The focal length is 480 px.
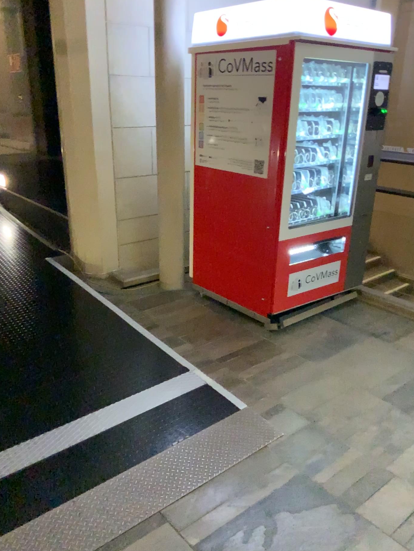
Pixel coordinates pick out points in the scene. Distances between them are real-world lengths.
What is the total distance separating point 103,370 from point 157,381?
329mm

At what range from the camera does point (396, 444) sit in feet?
7.37

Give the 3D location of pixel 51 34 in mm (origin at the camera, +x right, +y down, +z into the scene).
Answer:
(-1180, -1829, 3612)

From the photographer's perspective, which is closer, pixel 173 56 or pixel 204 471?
pixel 204 471

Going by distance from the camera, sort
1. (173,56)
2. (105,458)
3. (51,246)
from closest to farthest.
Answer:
(105,458)
(173,56)
(51,246)

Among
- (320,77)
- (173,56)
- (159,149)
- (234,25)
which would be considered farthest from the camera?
(320,77)

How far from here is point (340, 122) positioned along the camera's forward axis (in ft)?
13.9

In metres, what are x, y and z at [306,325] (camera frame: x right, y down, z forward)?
(0.71, 0.36, 3.42)

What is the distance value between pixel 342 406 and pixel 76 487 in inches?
54.4

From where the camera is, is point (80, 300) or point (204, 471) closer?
point (204, 471)

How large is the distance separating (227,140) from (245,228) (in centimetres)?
61

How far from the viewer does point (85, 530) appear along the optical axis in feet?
5.85

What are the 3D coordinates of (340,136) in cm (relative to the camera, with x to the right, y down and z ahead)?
(118, -124, 423)

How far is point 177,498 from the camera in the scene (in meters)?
1.93

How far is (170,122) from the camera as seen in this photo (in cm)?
366

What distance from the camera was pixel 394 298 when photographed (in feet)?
12.8

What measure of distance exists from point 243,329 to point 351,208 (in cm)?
119

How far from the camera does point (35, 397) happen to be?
2470 mm

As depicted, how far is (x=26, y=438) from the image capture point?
219cm

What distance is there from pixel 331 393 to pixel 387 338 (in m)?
0.86

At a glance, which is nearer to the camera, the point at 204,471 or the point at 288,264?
the point at 204,471

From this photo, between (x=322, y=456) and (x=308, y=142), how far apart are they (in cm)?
298

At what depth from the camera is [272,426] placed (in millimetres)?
2364
